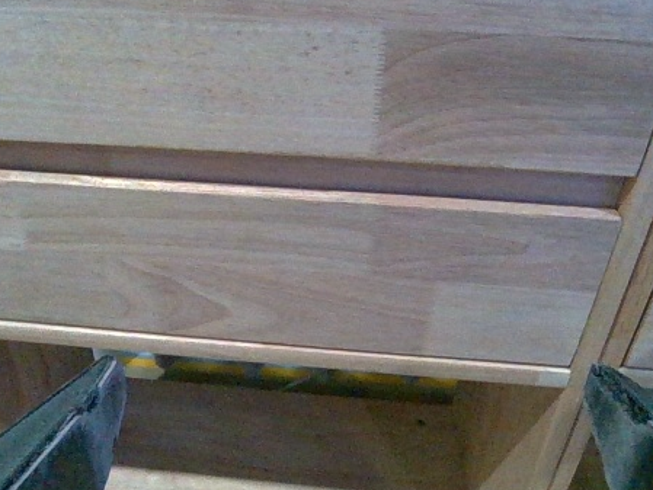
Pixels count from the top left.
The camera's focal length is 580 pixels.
Looking at this photo, what's the depth of the spot at (83, 457)? No need to be exact.
83 millimetres
Looking at this photo, what's the depth of the spot at (451, 278)? No need to be exact.
416 millimetres
Looking at this photo, what's the depth of the spot at (99, 256)? No need to be exact.
426 millimetres
